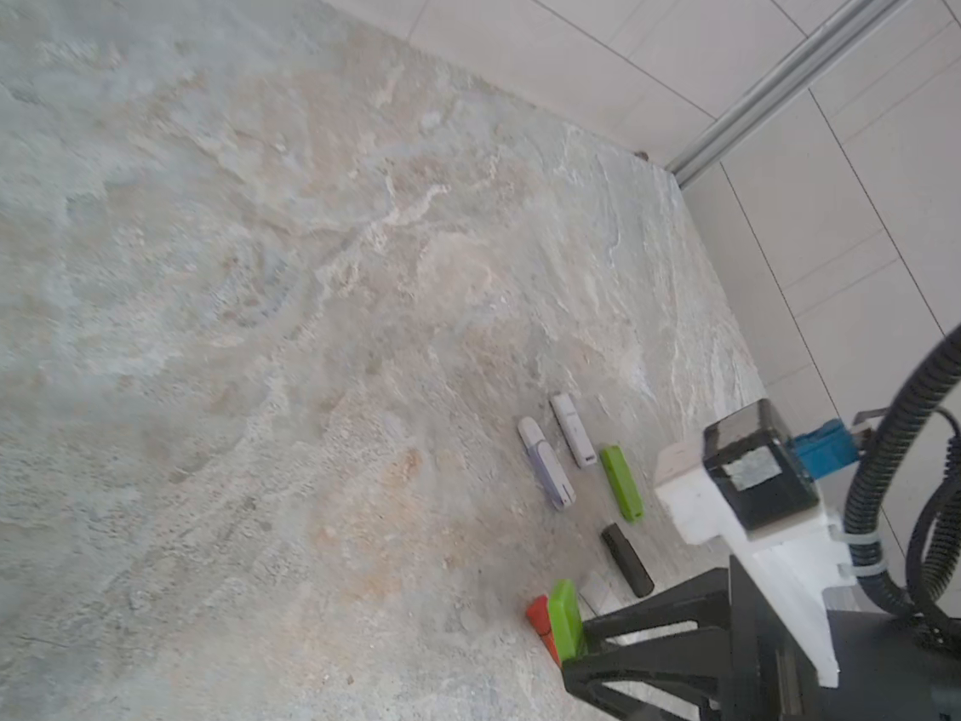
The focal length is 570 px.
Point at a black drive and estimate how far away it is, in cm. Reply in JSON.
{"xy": [627, 562], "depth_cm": 40.5}
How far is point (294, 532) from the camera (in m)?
0.279
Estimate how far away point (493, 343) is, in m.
0.420
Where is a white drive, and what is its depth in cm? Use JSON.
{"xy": [574, 431], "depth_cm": 42.8}
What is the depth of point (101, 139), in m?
0.296
